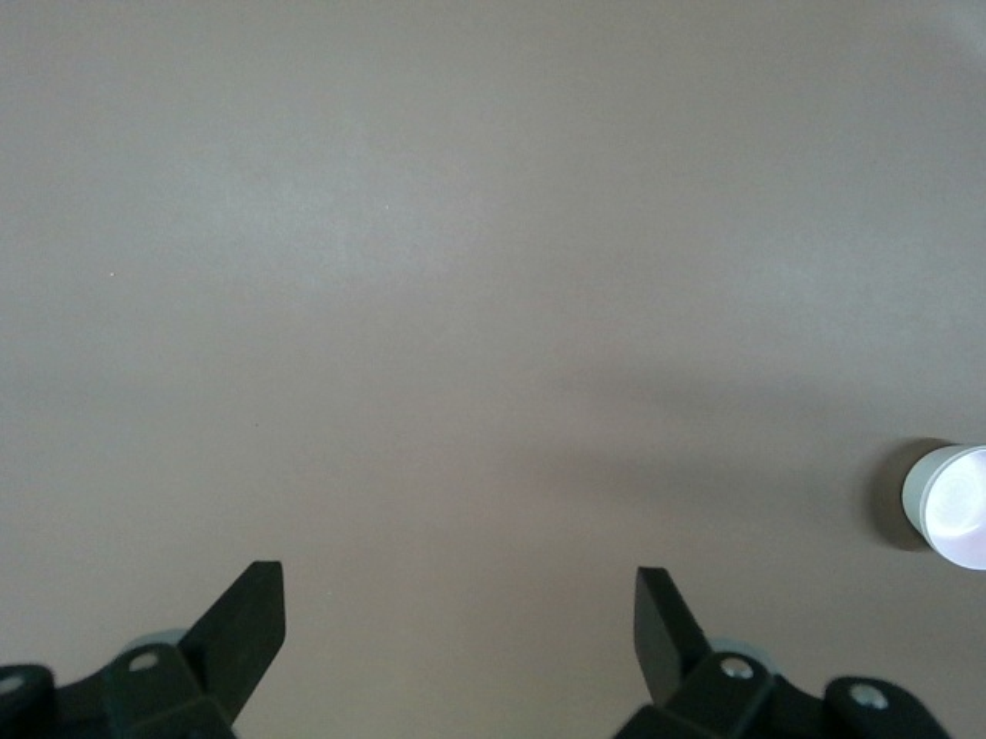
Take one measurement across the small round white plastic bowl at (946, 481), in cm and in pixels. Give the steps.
Actual span ~ 10.1 cm
Opposite edges: (944, 448), (944, 556)
Span in pixels = 556 - 448 = 108 px
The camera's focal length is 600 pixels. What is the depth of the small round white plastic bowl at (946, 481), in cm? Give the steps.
Depth = focal length * actual span / span in pixels = 600 * 10.1 / 108 = 56.1 cm
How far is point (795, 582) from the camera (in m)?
0.607
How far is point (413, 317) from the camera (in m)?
0.590
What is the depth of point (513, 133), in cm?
56.8
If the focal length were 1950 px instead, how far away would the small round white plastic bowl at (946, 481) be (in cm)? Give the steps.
Depth = focal length * actual span / span in pixels = 1950 * 10.1 / 108 = 182.4 cm
